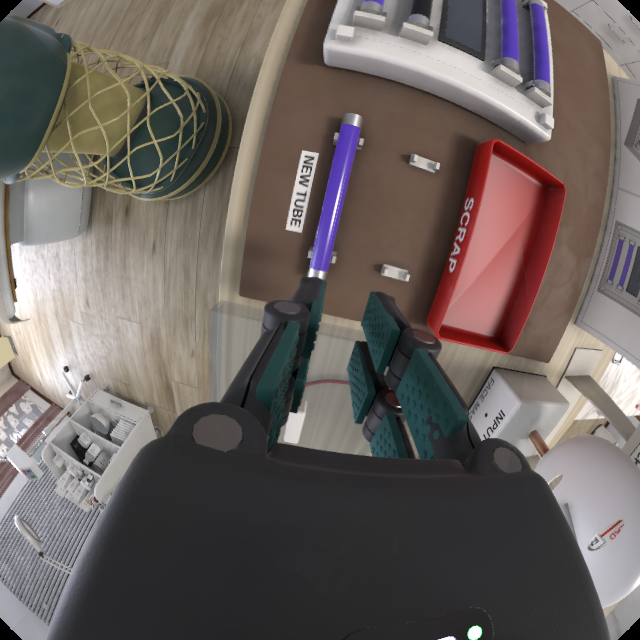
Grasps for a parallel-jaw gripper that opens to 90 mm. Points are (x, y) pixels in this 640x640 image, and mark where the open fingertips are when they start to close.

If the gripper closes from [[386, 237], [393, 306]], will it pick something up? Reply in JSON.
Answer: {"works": true}

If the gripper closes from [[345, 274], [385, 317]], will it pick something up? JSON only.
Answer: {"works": false, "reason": "misses"}

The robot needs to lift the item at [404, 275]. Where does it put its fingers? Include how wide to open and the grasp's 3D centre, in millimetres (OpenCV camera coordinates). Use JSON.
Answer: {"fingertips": [[381, 244], [406, 298]], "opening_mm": 54, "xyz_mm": [65, -42, 222]}

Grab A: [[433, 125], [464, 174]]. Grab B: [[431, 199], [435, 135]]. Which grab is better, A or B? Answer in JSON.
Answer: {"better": "B", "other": "misses"}

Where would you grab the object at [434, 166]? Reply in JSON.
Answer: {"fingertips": [[397, 168], [446, 159]]}

